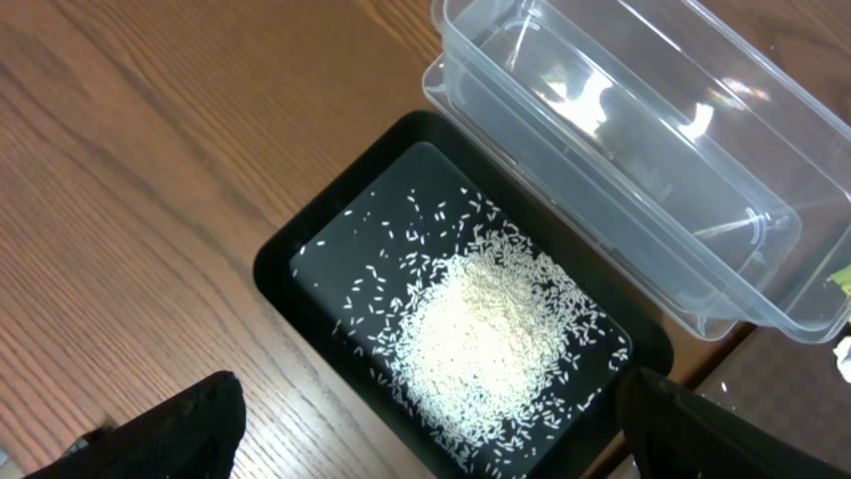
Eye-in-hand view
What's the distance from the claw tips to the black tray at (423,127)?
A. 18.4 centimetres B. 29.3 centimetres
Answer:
B. 29.3 centimetres
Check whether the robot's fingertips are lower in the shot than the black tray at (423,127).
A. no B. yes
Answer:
B. yes
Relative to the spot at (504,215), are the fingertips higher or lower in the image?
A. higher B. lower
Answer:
B. lower
